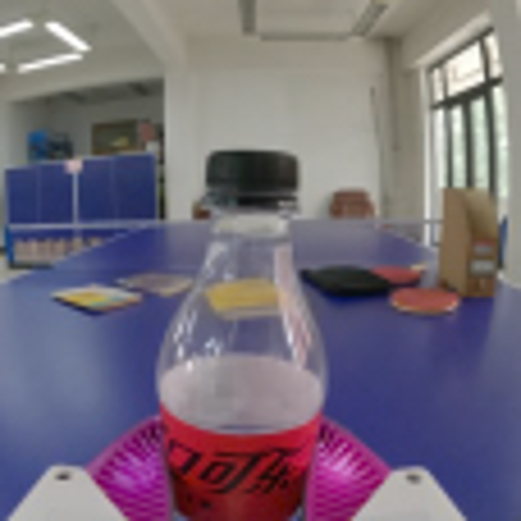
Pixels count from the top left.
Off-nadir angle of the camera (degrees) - 80°
